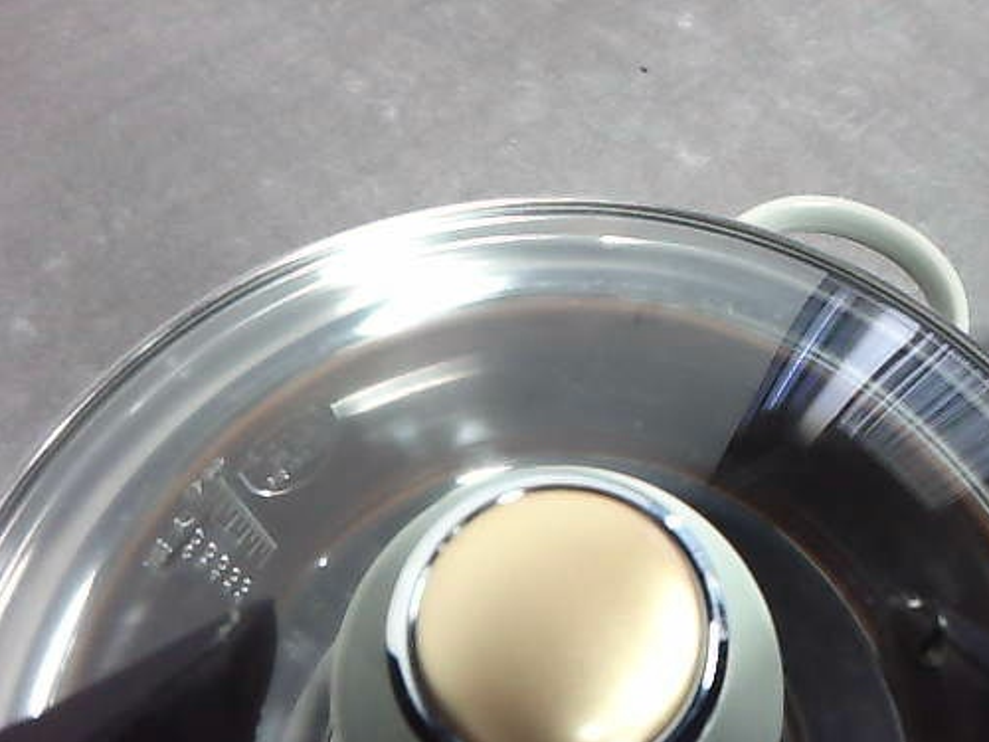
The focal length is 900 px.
- Determine the axial distance between the fingertips and the lid at pixel column 420, row 357.
- 9.9 cm forward.
- What's the left-right separation from the fingertips to the lid at pixel column 420, row 357?
- From here, 4.0 cm left.
